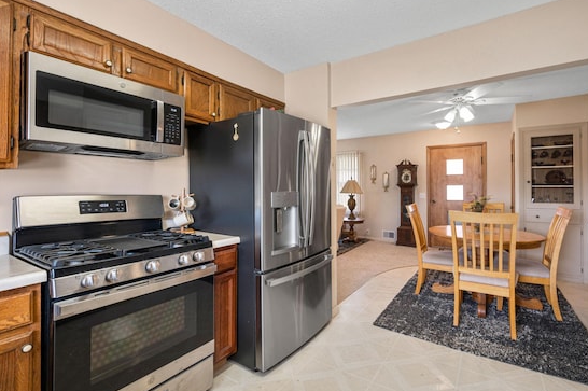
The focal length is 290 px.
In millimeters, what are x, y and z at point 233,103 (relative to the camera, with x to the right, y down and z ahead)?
(-492, -750, 2451)

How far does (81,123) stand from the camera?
5.22ft

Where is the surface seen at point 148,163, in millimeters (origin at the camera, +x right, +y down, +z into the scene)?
(-1034, -229, 2158)

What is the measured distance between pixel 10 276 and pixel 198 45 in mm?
1827

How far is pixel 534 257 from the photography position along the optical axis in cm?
379

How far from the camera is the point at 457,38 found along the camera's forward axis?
2.14 metres

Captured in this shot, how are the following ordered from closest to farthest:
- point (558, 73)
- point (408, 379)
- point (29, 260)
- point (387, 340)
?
point (29, 260) → point (408, 379) → point (387, 340) → point (558, 73)

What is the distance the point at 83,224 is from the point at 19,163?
43 cm

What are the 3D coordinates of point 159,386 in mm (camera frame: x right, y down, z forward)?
(-673, 966, 1520)

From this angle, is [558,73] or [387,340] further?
[558,73]

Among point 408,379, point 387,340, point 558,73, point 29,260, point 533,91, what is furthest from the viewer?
point 533,91

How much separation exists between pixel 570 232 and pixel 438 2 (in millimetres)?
3523

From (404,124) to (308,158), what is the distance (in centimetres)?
370

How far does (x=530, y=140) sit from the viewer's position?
3.81 meters

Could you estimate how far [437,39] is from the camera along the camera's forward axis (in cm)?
222

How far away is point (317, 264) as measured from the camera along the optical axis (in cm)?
234

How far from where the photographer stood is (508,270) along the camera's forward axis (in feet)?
7.95

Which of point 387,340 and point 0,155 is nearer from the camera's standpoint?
point 0,155

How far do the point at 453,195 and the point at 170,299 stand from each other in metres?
5.55

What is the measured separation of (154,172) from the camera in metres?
2.19

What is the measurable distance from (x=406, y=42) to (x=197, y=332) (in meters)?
2.57

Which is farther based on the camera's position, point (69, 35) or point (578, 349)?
point (578, 349)

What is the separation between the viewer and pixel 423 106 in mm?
4053
